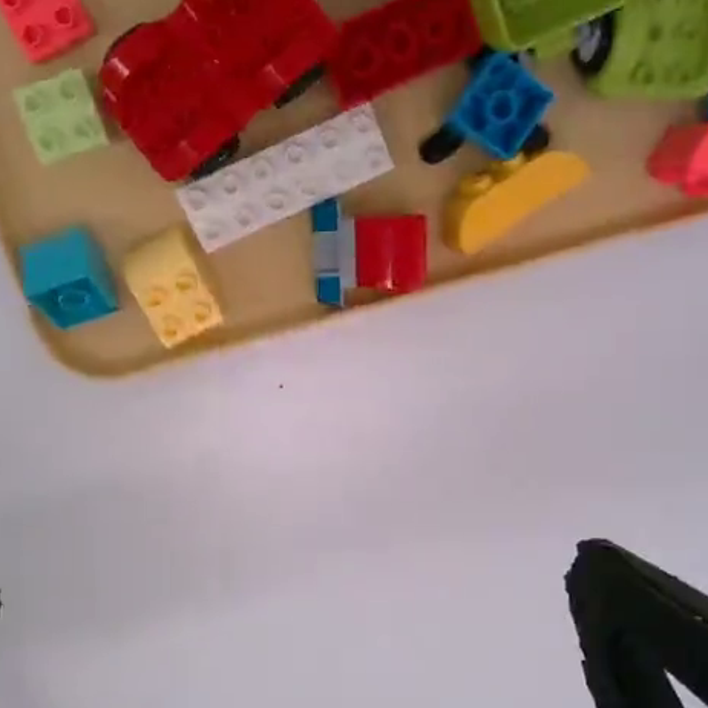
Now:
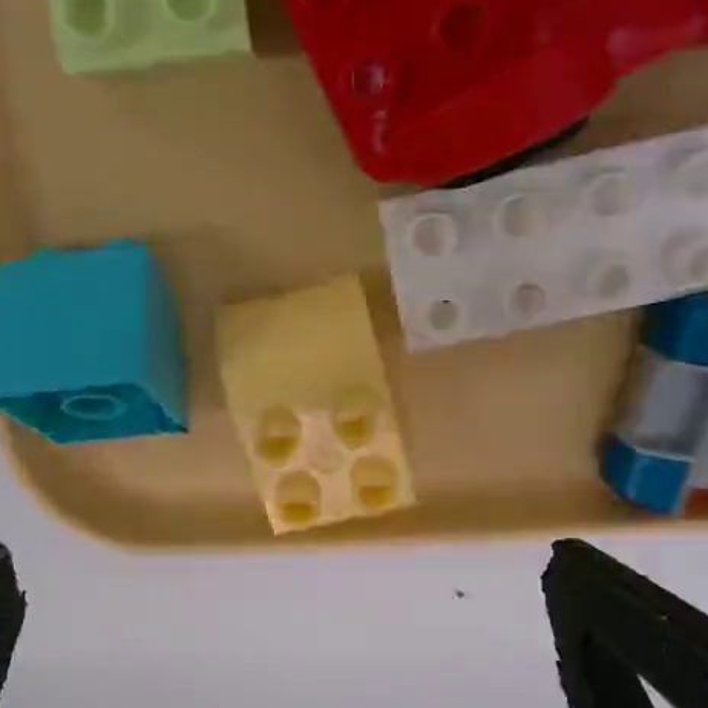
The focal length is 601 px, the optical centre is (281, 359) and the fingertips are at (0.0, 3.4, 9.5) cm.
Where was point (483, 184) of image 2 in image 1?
[212, 175]
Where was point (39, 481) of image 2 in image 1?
[57, 352]
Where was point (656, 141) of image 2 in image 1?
[279, 144]
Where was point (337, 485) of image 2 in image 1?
[186, 316]
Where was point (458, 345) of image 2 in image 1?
[225, 246]
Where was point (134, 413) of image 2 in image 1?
[93, 301]
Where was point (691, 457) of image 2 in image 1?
[339, 273]
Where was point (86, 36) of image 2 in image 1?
[47, 151]
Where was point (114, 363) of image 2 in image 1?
[80, 270]
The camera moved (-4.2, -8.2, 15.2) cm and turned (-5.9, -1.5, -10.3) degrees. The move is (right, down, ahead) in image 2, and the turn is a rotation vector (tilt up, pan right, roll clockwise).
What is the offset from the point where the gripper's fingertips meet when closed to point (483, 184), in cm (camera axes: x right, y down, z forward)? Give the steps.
In image 1: (212, 175)
Lens distortion: small
Corrected for the turn = (212, 175) rotated by (5.9, 1.5, 10.3) degrees = (266, 97)
Parallax in x = 266 − 483 = -217 px
Pixels from centre = 266 − 281 = -15 px
Depth = (focal length × move right − pixels from centre × move ahead) ÷ parallax = (601 × (-4.2) − (-15) × 15.2) ÷ (-217) = (-2524.2 − (-228)) ÷ (-217) = -2296.2 ÷ (-217) = 10.6 cm
Right of the camera = (x − centre x) × depth ÷ focal length = (483 − 281) × 10.6 ÷ 601 = 3.6 cm
Down from the camera = (y − centre y) × depth ÷ focal length = (184 − 359) × 10.6 ÷ 601 = -3.1 cm
Offset = (right, down, depth) − fingertips = (3.6, -3.1, 10.6) − (0.0, 3.4, 9.5) = (3.6, -6.5, 1.1) cm
Between the fingers? no
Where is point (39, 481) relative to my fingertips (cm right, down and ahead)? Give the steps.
In image 1: (57, 352)
Lens distortion: small
Corrected for the turn = (57, 352) rotated by (5.9, 1.5, 10.3) degrees = (83, 252)
Parallax in y = 252 − 481 = -229 px
Pixels from centre = 252 − 359 = -107 px
Depth = (focal length × move down − pixels from centre × move ahead) ÷ parallax = (601 × (-8.2) − (-107) × 15.2) ÷ (-229) = (-4928.2 − (-1626.4)) ÷ (-229) = -3301.8 ÷ (-229) = 14.4 cm
Right of the camera = (x − centre x) × depth ÷ focal length = (39 − 281) × 14.4 ÷ 601 = -5.8 cm
Down from the camera = (y − centre y) × depth ÷ focal length = (481 − 359) × 14.4 ÷ 601 = 2.9 cm
Offset = (right, down, depth) − fingertips = (-5.8, 2.9, 14.4) − (0.0, 3.4, 9.5) = (-5.8, -0.5, 4.9) cm
Between the fingers? no
